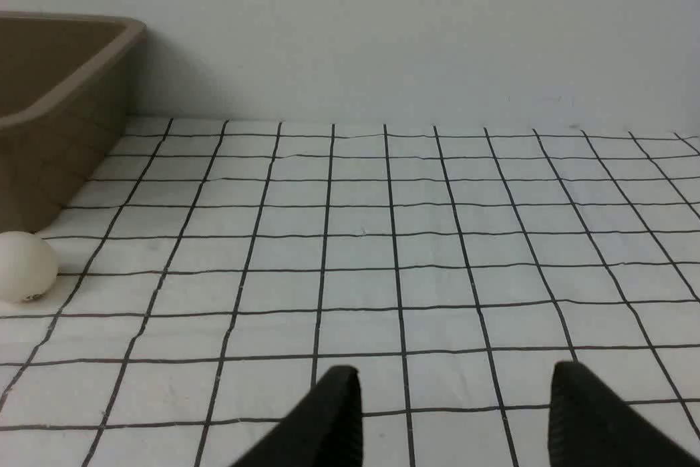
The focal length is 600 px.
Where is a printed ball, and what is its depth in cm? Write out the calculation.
Pixel: (25, 252)
Edge pixels: (27, 232), (27, 300)
Span in pixels = 300 - 232 = 68 px
True span: about 4.0 cm
Depth = focal length * true span / span in pixels = 600 * 4.0 / 68 = 35.3 cm
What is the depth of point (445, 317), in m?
0.36
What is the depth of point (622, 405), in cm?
9.7
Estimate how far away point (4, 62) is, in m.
0.49
